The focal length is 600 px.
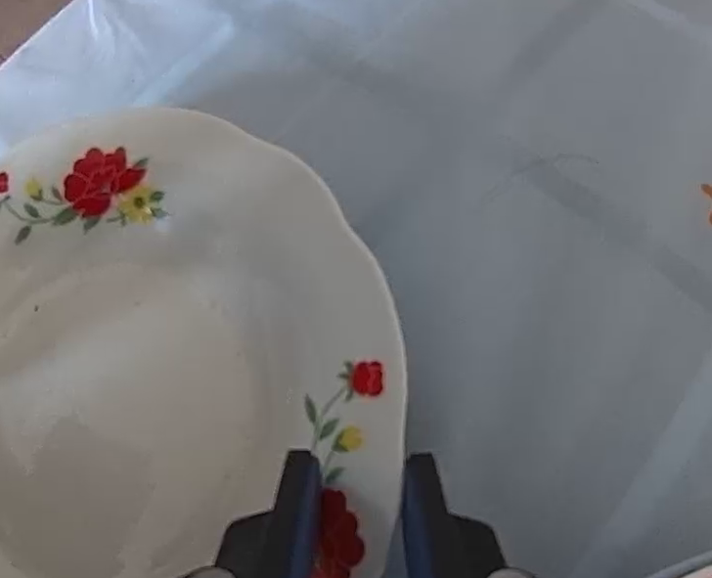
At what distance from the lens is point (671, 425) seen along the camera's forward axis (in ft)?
0.464

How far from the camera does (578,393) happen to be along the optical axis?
0.487 ft

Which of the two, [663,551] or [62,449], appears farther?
[62,449]

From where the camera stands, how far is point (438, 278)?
6.49 inches

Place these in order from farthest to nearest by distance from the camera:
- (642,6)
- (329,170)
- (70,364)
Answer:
(642,6)
(329,170)
(70,364)

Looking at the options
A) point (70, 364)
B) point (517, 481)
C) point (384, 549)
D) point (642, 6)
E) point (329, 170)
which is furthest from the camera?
point (642, 6)

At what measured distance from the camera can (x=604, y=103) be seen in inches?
7.27

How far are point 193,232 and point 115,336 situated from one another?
3.8 cm

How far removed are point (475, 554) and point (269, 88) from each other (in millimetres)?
168

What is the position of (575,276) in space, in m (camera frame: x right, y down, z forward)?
(0.062, -0.004, 0.161)

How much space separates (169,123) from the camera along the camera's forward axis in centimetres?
16.1

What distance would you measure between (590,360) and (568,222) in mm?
42

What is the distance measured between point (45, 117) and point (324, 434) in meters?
0.176

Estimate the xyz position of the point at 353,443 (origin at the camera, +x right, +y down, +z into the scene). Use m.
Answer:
(-0.001, 0.033, 0.125)

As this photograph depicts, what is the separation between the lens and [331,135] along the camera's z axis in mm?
189

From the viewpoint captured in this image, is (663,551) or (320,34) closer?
(663,551)

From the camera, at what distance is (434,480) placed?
10.6 centimetres

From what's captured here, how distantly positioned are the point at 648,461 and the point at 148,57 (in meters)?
0.225

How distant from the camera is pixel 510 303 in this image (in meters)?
0.160

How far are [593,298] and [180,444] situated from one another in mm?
120

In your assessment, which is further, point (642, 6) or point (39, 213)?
point (642, 6)

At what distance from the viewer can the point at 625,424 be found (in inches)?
5.64

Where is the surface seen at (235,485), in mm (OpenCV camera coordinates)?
(-31, 50, 146)
